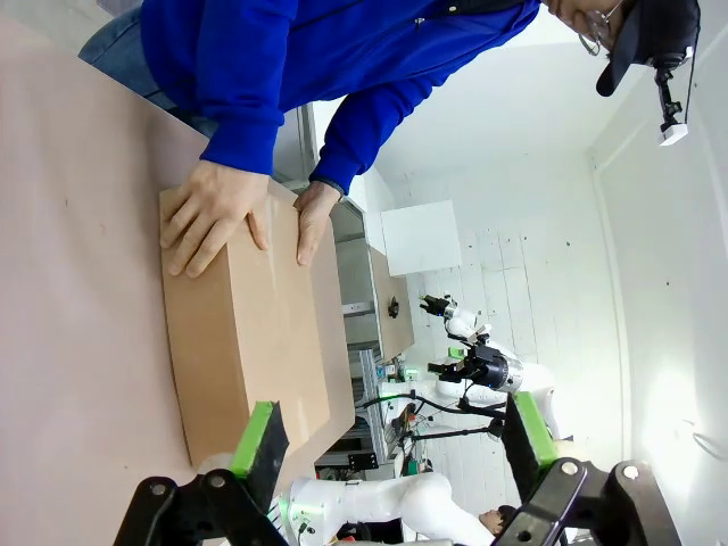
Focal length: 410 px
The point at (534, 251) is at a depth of 3065 millimetres.
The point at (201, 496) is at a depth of 95 millimetres.
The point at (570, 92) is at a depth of 2043 millimetres.
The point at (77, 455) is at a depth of 292 millimetres.
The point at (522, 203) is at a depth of 3077 millimetres.
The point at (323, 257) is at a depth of 1066 millimetres.
